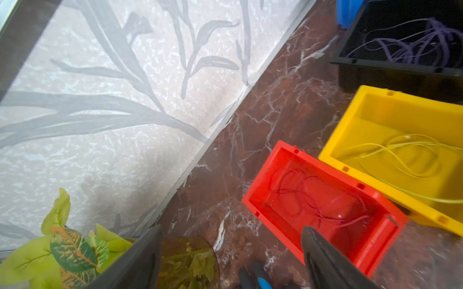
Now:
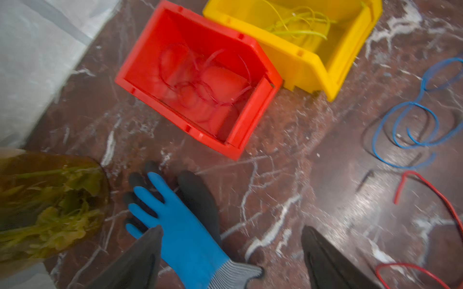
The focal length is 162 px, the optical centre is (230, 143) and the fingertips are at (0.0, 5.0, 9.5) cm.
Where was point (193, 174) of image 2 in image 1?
[299, 287]
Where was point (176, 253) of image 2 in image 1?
out of view
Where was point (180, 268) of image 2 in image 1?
out of view
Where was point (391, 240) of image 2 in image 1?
out of view
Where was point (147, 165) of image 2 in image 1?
[255, 266]
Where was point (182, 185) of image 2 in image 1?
out of view
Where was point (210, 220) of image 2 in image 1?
out of view
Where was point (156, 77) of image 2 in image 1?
[268, 191]
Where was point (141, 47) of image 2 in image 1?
[263, 176]
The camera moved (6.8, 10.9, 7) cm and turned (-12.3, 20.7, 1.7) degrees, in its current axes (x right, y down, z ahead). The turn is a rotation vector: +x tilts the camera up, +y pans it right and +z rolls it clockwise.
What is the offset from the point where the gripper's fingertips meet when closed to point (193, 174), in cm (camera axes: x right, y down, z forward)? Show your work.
In image 1: (299, 287)
Lens distortion: small, but non-square pixels can throw off triangulation
Depth by eye ≈ 24.6 cm
Right of the camera ≈ -5.7 cm
Down from the camera ≈ 4.4 cm
From the fingertips = (right, down, depth) − fingertips = (-5.7, 4.4, 24.6) − (0.0, 5.0, 9.5) = (-5.7, -0.6, 15.1) cm
Would the fingertips close on that exact spot? no
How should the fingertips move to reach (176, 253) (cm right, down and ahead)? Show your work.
In image 1: out of view, so can't triangulate
Depth by eye ≈ 22.3 cm
Right of the camera ≈ -7.5 cm
Down from the camera ≈ 14.2 cm
From the fingertips = (right, down, depth) − fingertips = (-7.5, 14.2, 22.3) − (0.0, 5.0, 9.5) = (-7.5, 9.2, 12.8) cm
Would the fingertips close on that exact spot? no
